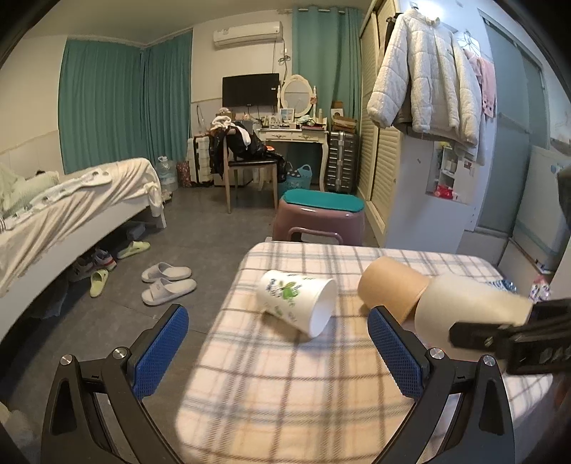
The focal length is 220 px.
What is the depth value of point 319,144?
=> About 2.21 m.
Can you tell how far point 361,93 is from the camera?
=> About 1.97 m.
Is the camera more than 4.4 m away from point 319,159? Answer yes or no.
=> No.
Now determine: point 93,195 or point 322,60, which is farther from the camera?
=> Point 322,60.
Distance of point 321,84 from the lens?
=> About 2.03 m.
In three-dimensional space, how far apart are point 93,195 and point 319,159?
=> About 2.16 m.
From point 322,60, how far is point 282,98?
=> About 0.71 m.
